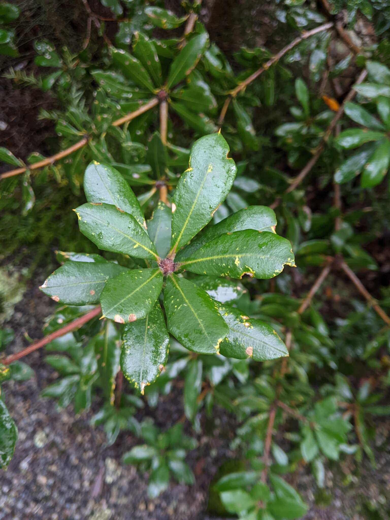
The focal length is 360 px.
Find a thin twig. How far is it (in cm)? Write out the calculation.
Location: (323, 141)
Opposite edges: (273, 209), (366, 70)
Size in pixels = sqrt((366 - 273)^2 + (209 - 70)^2) = 167 px
True size ≈ 17.3 cm
Distance = focal length * true size / size in pixels = 360 * 17.3 / 167 = 37.3 cm
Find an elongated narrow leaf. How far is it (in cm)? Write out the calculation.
Location: (200, 188)
Opposite edges: (174, 252), (221, 136)
Size in pixels = sqrt((221 - 174)^2 + (252 - 136)^2) = 125 px
True size ≈ 6.3 cm
Distance = focal length * true size / size in pixels = 360 * 6.3 / 125 = 18.1 cm
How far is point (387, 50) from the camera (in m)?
0.312
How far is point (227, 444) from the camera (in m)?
0.482
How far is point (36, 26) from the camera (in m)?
0.257
